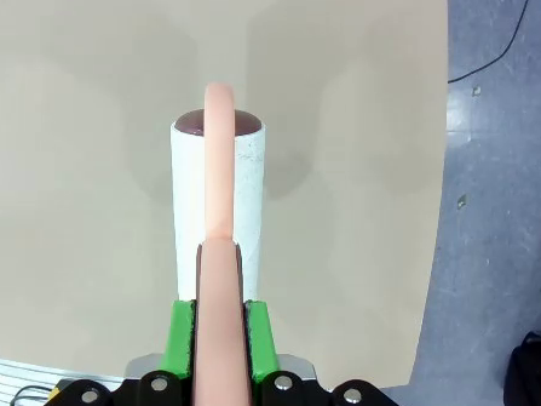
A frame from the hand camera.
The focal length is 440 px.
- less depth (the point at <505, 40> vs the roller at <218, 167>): the roller at <218, 167>
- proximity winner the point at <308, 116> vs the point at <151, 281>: the point at <308, 116>
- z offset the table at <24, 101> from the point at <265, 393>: 204 mm
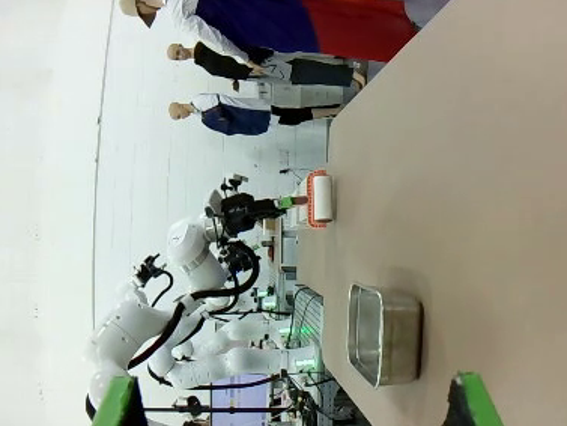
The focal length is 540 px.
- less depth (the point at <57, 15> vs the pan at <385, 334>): the pan at <385, 334>
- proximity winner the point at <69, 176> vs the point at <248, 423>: the point at <248, 423>
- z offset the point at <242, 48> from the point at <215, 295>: 1108 mm
